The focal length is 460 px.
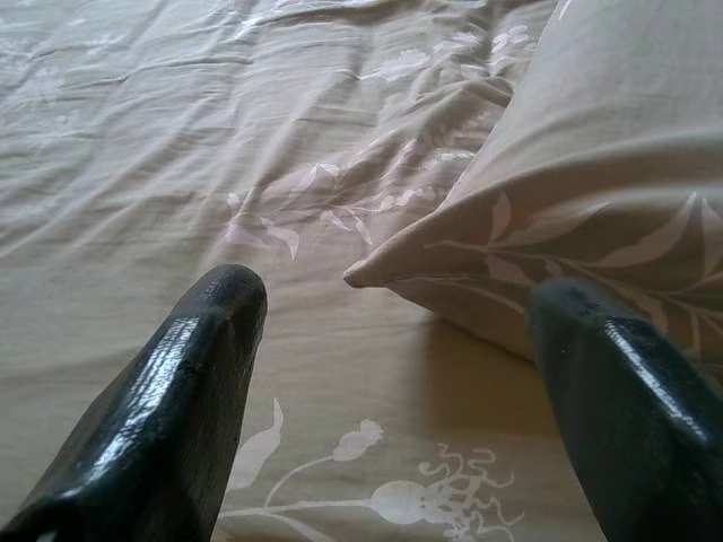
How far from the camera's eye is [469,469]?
25.2 centimetres

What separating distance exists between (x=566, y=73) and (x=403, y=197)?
14.6 centimetres

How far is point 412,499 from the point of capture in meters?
0.246

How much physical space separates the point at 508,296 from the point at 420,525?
13.4 cm

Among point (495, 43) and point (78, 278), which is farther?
point (495, 43)

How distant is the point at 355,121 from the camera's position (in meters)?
0.455

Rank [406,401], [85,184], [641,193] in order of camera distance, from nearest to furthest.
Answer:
1. [641,193]
2. [406,401]
3. [85,184]

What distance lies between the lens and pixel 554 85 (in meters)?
0.289

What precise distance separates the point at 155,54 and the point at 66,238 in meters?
0.313

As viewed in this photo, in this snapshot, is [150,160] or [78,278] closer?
[78,278]

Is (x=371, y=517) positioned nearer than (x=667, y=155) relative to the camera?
No

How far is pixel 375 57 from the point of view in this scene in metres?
0.527

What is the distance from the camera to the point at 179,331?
69mm

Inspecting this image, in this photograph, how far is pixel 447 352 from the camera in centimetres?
29.2

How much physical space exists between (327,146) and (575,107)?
23.5 centimetres

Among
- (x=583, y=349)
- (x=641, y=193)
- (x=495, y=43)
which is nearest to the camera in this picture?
(x=583, y=349)

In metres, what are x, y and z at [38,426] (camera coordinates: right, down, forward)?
(-0.212, 0.100, 0.291)

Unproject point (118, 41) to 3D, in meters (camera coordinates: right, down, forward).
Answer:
(-0.336, -0.313, 0.608)

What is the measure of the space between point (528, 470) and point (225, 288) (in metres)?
0.227

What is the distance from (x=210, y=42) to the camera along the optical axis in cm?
57.9

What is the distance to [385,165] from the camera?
0.399m

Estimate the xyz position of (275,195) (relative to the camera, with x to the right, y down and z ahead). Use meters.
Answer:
(-0.079, -0.066, 0.395)

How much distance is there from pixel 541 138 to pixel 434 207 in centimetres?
13.1
